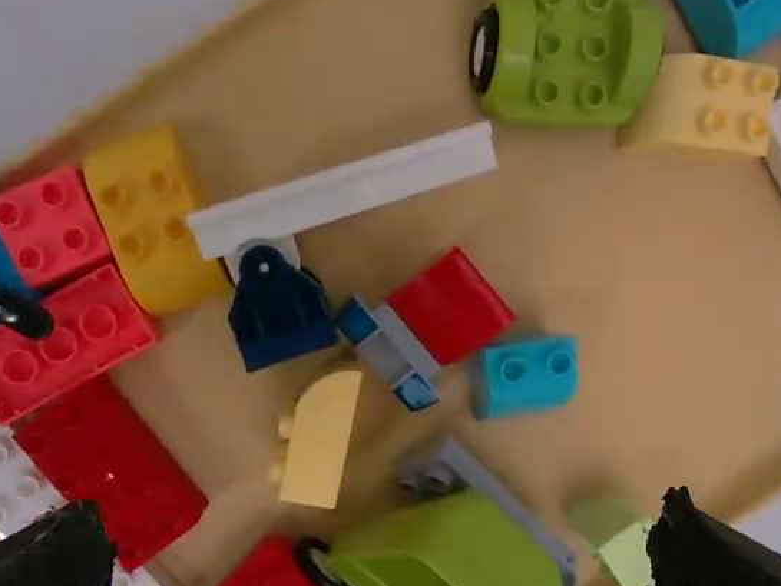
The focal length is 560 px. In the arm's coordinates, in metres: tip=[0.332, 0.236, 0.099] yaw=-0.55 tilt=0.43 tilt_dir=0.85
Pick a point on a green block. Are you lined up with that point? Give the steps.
Green block: pixel (452, 570)
Going straight down, the gripper lands at: (353, 426)
Gap right in the picture ≈ 0.026 m
Gap up in the picture ≈ -0.035 m
Picture right, in the arm's axes = (cos(yaw), sin(yaw)) = (cos(-0.55), sin(-0.55)) = (0.853, -0.523)
Picture up, in the arm's axes = (-sin(yaw), cos(yaw)) = (0.523, 0.853)
Move = gap right × picture right + gap up × picture up = 0.026 × (0.853, -0.523) + (-0.035) × (0.523, 0.853) = (0.004, -0.043) m
Target = tip + move = (0.332, 0.236) + (0.004, -0.043) = (0.336, 0.193) m
Distance to move = √(0.004² + (-0.043)²) = 0.043 m
Lined up (within 0.02 m)? 0.043 ≥ 0.02, so no
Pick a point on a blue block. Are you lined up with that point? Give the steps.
Blue block: pixel (519, 377)
Going straight down, the gripper lands at: (353, 426)
Gap right in the picture ≈ 0.057 m
Gap up in the picture ≈ 0.015 m
Picture right, in the arm's axes = (cos(yaw), sin(yaw)) = (cos(-0.55), sin(-0.55)) = (0.853, -0.523)
Picture up, in the arm's axes = (-sin(yaw), cos(yaw)) = (0.523, 0.853)
Move = gap right × picture right + gap up × picture up = 0.057 × (0.853, -0.523) + 0.015 × (0.523, 0.853) = (0.056, -0.017) m
Target = tip + move = (0.332, 0.236) + (0.056, -0.017) = (0.388, 0.219) m
Distance to move = √(0.056² + (-0.017)²) = 0.059 m
Lined up (within 0.02 m)? 0.059 ≥ 0.02, so no
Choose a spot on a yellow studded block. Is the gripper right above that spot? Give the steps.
Yellow studded block: pixel (142, 189)
Going straight down, the gripper lands at: (353, 426)
Gap right in the picture ≈ -0.070 m
Gap up in the picture ≈ 0.080 m
Picture right, in the arm's axes = (cos(yaw), sin(yaw)) = (cos(-0.55), sin(-0.55)) = (0.853, -0.523)
Picture up, in the arm's axes = (-sin(yaw), cos(yaw)) = (0.523, 0.853)
Move = gap right × picture right + gap up × picture up = -0.070 × (0.853, -0.523) + 0.080 × (0.523, 0.853) = (-0.018, 0.105) m
Target = tip + move = (0.332, 0.236) + (-0.018, 0.105) = (0.314, 0.341) m
Distance to move = √((-0.018)² + 0.105²) = 0.107 m
Lined up (within 0.02 m)? 0.107 ≥ 0.02, so no
